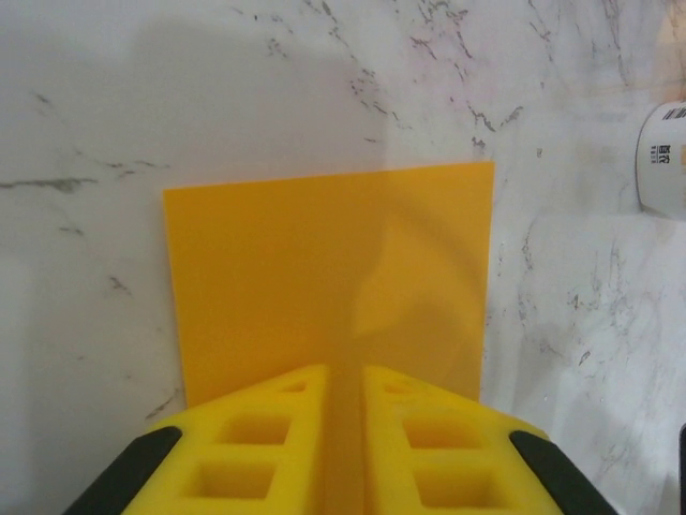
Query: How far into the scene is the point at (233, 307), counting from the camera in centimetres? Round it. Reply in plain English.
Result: The point at (233, 307) appears at a camera distance of 8 cm.
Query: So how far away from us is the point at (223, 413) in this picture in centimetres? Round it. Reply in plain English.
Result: The camera sees the point at (223, 413) at a depth of 7 cm.
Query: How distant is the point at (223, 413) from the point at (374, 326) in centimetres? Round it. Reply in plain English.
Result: The actual distance between the point at (374, 326) and the point at (223, 413) is close to 4 cm.
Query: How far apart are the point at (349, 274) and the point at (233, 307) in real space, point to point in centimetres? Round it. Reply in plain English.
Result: The point at (233, 307) lies at a distance from the point at (349, 274) of about 3 cm.
